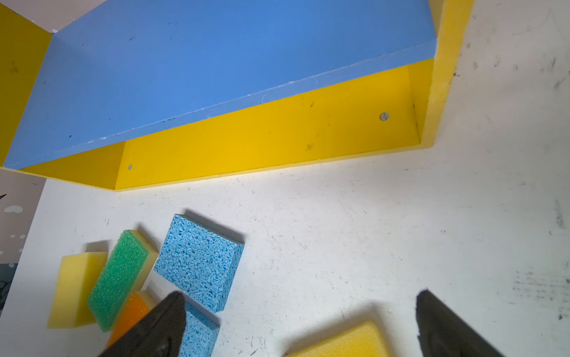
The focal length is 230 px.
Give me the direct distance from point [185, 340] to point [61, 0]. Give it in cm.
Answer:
About 65.1 cm
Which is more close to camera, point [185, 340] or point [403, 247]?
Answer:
Point [403, 247]
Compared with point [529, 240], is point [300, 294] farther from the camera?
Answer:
Yes
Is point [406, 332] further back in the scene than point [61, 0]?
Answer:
No
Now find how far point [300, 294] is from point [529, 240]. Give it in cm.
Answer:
About 21.0 cm
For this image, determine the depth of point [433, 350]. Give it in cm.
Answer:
About 8.2 cm
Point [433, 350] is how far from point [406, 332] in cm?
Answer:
About 15.2 cm
